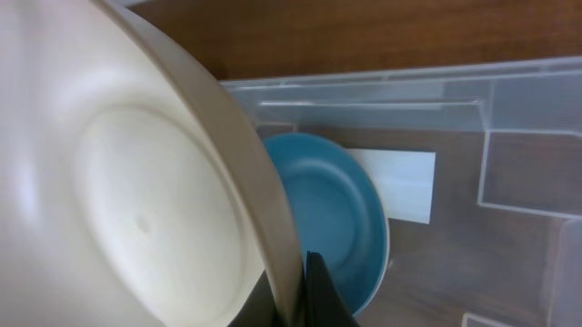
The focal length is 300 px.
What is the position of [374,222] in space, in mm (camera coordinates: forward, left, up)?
(295, -86, -61)

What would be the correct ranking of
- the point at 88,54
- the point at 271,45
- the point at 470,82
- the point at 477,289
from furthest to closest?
1. the point at 271,45
2. the point at 477,289
3. the point at 470,82
4. the point at 88,54

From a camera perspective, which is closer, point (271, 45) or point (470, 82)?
point (470, 82)

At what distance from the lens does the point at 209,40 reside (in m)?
0.497

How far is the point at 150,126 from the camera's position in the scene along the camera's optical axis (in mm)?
125

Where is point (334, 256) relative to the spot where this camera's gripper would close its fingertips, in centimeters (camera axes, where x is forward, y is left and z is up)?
(23.8, -5.2, -7.2)

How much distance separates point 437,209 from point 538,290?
0.328 ft

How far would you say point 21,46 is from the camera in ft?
0.412

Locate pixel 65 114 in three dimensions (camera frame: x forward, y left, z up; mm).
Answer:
(140, 107, 23)

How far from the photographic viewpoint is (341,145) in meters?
0.355

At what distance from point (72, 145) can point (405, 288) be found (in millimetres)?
314

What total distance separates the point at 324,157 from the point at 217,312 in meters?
0.209

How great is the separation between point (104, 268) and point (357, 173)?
22.4 cm

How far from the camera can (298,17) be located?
403 mm

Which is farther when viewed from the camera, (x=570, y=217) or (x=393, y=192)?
(x=393, y=192)

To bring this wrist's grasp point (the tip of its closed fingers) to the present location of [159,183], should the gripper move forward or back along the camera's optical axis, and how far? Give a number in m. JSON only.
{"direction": "forward", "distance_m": 0.039}

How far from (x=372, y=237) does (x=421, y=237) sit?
5.2 centimetres

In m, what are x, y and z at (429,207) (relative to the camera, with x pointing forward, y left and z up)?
(0.298, -0.143, -0.046)

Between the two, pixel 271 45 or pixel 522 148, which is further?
pixel 271 45

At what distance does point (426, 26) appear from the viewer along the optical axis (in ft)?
1.027

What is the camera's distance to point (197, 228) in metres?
0.132

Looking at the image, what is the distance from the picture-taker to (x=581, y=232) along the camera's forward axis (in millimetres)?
238

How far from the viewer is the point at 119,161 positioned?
0.459 ft

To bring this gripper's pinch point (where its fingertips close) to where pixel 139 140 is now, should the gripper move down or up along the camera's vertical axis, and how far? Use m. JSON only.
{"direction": "up", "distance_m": 0.045}

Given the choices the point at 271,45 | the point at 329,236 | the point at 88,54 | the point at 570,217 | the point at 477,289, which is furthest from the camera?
the point at 271,45

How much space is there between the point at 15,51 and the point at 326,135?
0.955 ft

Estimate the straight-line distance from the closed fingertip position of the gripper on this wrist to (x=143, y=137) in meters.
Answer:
0.086
